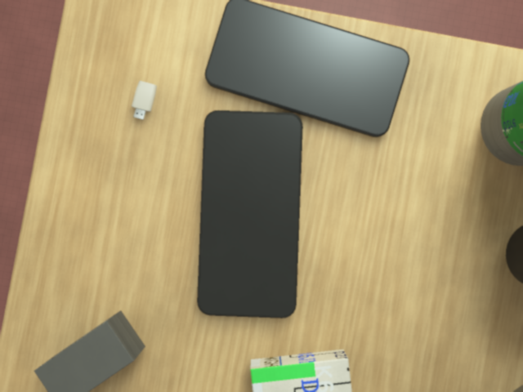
Between the spot at 423,229 and the phone located at 250,214, what's the distance?
13.0 centimeters

Tell me which of the spot at 302,0 and the phone located at 250,214 is more distant from the lens.
the spot at 302,0

Let me know the depth of the spot at 423,229.
46.0 centimeters

Work out how far the block located at 92,357 is from the camera's viewpoint.
41.6 centimeters

How far is the spot at 197,330 from me, looking through this camera?
45.9 centimeters

